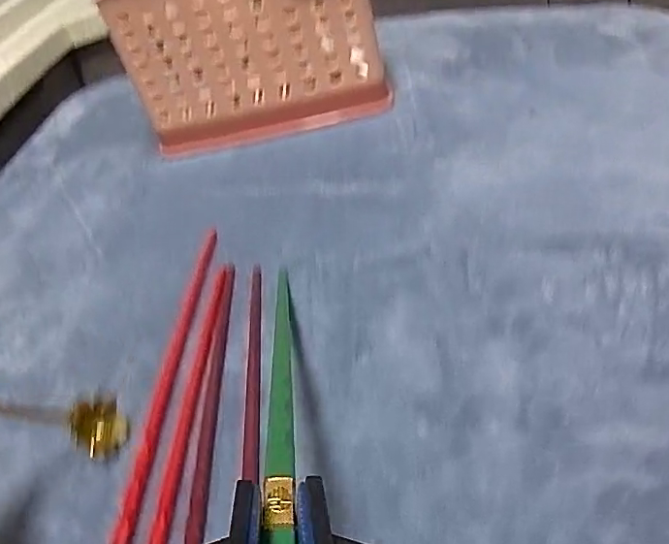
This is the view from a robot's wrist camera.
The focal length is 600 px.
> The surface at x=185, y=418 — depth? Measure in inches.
That's 10 in.
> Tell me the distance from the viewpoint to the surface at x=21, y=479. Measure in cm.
That's 26 cm.
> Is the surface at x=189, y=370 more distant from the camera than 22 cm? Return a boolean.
true
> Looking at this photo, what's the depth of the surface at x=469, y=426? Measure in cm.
Its depth is about 23 cm.
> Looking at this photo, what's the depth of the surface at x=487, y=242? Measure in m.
I'd estimate 0.31 m.
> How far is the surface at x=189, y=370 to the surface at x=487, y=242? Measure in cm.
Approximately 17 cm.
